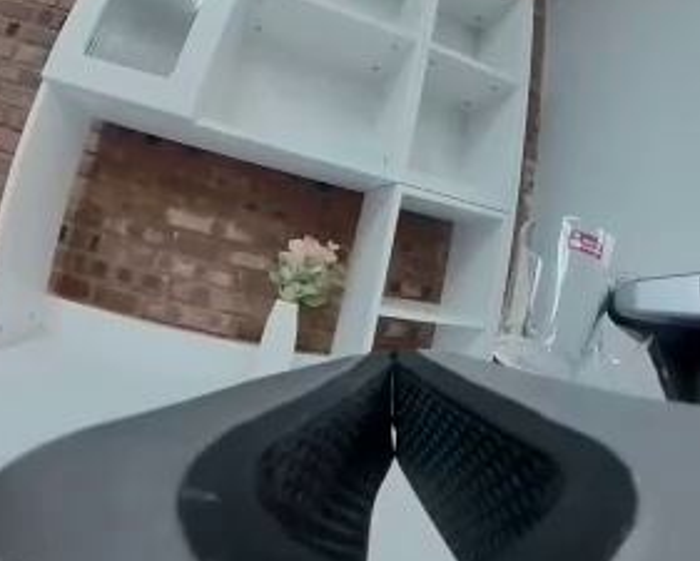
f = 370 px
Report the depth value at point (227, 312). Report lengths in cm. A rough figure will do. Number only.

98

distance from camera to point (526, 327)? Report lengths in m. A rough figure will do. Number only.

0.26

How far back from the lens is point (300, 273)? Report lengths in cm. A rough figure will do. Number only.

82

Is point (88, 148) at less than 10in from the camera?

no

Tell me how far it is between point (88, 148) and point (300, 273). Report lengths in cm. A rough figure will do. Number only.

64

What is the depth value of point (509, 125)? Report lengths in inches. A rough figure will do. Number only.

32

